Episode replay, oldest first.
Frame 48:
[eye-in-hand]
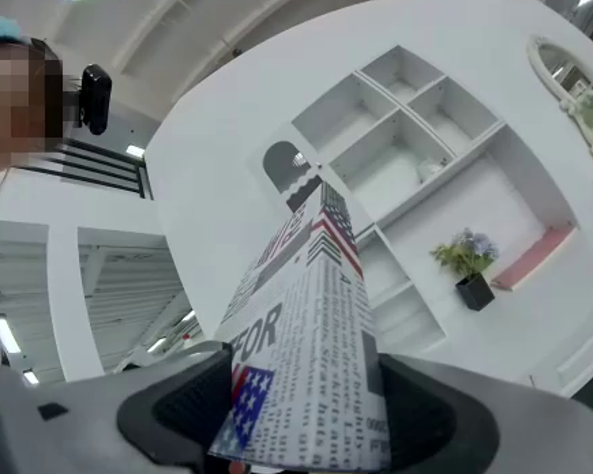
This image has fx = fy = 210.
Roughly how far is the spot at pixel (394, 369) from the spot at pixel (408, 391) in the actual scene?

0.011 m

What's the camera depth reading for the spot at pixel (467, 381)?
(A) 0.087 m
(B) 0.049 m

B

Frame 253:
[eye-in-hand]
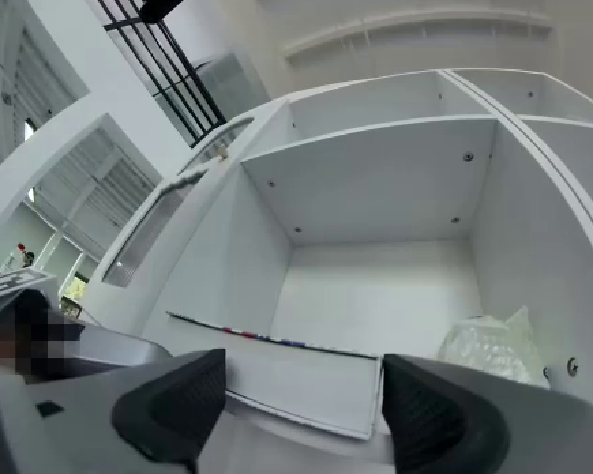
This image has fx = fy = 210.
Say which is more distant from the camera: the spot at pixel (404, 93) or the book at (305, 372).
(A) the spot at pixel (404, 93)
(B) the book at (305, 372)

A

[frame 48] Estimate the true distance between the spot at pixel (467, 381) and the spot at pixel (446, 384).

0.008 m

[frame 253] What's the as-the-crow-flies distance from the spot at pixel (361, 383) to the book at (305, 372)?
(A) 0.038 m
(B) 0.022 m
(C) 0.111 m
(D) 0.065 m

A

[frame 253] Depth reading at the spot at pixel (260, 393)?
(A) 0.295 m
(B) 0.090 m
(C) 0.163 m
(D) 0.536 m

B

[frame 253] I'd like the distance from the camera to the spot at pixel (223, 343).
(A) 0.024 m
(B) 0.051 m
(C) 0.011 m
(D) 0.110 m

D

